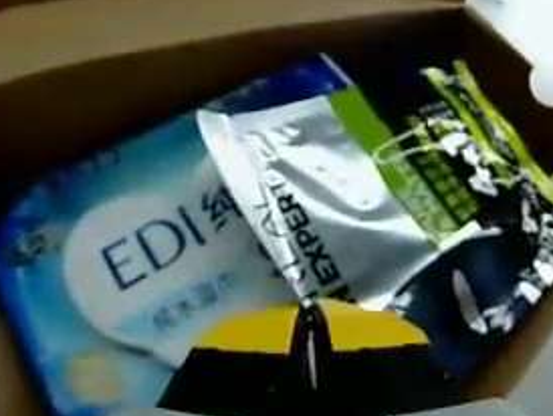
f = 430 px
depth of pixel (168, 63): 0.145 meters
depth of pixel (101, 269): 0.139 meters
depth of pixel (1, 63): 0.125 meters
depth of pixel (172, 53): 0.143 meters
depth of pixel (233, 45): 0.157 meters
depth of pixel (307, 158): 0.152 meters
